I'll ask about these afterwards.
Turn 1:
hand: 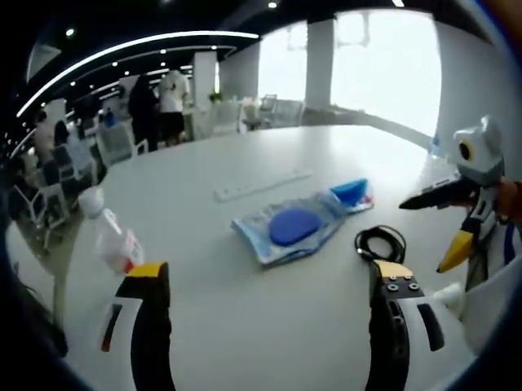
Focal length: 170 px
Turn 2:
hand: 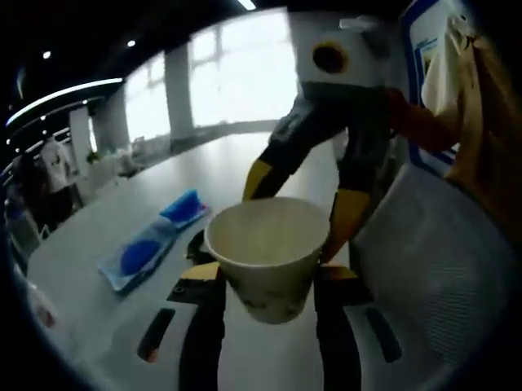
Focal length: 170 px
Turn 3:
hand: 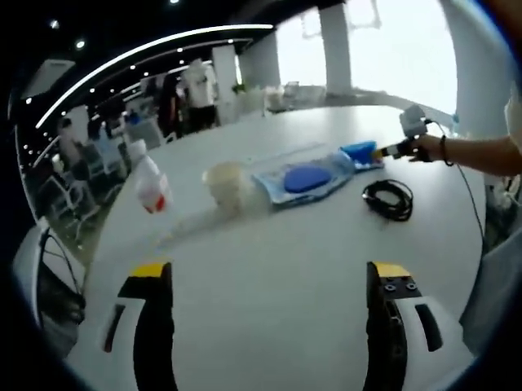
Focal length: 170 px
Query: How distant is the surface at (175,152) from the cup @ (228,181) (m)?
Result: 0.57
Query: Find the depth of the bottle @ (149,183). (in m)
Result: 0.21
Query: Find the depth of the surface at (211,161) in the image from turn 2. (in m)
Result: 0.94
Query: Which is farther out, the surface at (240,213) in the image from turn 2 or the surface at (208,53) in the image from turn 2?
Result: surface at (208,53) in the image from turn 2
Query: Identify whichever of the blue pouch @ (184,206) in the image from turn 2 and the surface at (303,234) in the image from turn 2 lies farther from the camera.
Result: blue pouch @ (184,206) in the image from turn 2
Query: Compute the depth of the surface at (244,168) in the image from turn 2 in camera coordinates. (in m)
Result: 0.77
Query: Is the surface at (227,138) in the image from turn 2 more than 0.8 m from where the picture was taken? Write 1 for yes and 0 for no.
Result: 1
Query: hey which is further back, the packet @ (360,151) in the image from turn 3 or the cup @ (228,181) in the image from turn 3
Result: packet
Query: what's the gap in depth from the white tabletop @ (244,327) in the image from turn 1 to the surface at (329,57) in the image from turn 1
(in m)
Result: 1.90
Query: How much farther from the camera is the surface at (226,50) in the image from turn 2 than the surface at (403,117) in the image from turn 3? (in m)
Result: 1.59
